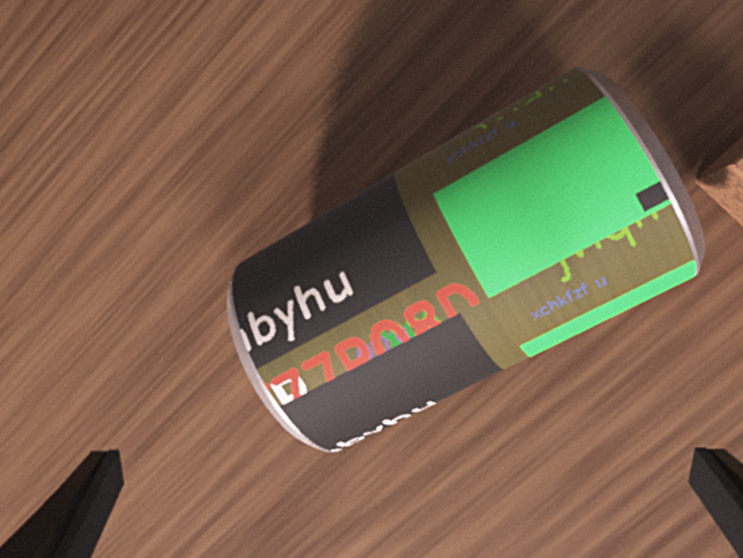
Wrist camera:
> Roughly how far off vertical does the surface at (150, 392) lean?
90 deg
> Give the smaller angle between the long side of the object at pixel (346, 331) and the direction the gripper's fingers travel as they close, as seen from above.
28 deg
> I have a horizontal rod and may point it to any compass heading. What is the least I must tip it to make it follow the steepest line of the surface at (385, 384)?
37 deg
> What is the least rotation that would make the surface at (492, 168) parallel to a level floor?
31 deg
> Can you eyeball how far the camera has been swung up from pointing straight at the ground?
13 deg
